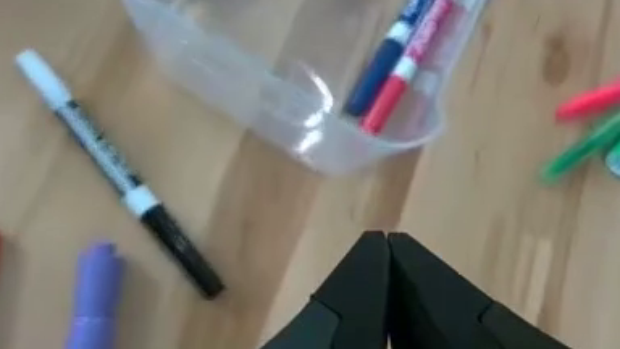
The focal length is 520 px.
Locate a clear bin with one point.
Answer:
(249, 65)

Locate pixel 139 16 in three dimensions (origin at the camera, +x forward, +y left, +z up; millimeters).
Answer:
(196, 62, 58)

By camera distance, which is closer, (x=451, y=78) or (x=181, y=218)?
(x=181, y=218)

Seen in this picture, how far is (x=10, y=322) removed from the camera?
0.217 m

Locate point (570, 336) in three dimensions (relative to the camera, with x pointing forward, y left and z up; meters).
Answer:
(0.265, -0.137, -0.085)

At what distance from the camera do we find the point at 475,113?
0.937 feet

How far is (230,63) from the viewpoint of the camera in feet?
0.618

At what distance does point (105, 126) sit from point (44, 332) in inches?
3.54

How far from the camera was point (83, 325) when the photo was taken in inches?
8.30

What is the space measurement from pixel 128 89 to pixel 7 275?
94 mm

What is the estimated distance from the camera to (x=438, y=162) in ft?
0.897

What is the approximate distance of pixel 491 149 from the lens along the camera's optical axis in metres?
0.282

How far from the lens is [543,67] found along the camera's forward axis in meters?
0.304

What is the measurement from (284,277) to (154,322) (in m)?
0.059

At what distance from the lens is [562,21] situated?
1.034 feet

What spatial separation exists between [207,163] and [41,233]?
7.5 cm

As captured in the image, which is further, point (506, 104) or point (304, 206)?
point (506, 104)

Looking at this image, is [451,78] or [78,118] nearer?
[78,118]
